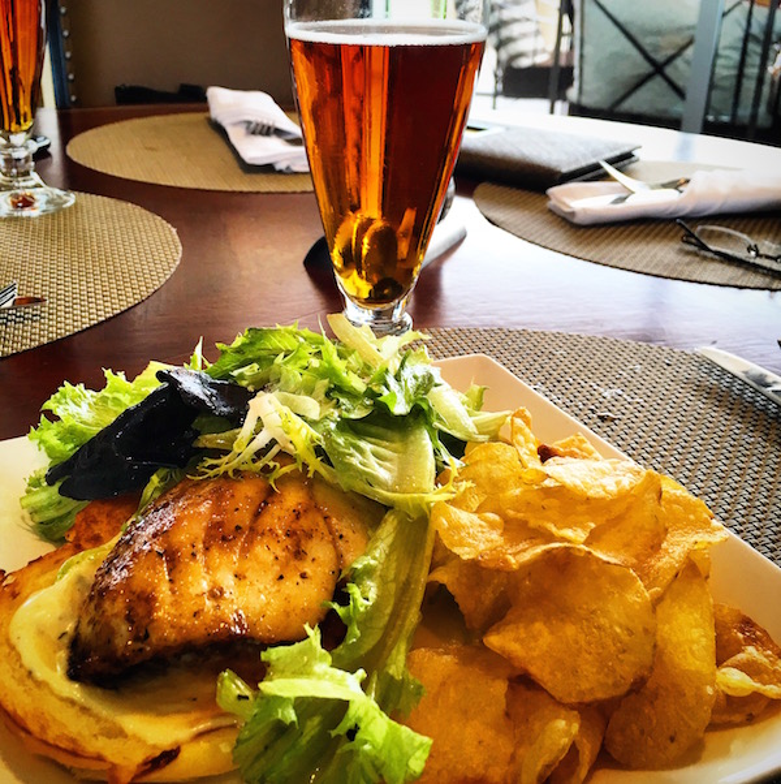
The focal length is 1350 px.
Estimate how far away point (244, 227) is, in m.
0.91
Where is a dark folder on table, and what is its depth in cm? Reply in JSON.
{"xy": [538, 156], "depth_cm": 100.8}
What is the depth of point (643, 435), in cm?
60.9
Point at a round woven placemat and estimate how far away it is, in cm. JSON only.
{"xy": [654, 416], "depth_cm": 62.7}
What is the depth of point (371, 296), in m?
0.63
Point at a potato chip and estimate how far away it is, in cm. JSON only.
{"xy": [672, 681], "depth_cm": 44.2}
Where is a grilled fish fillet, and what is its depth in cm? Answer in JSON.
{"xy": [214, 574], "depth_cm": 45.2}
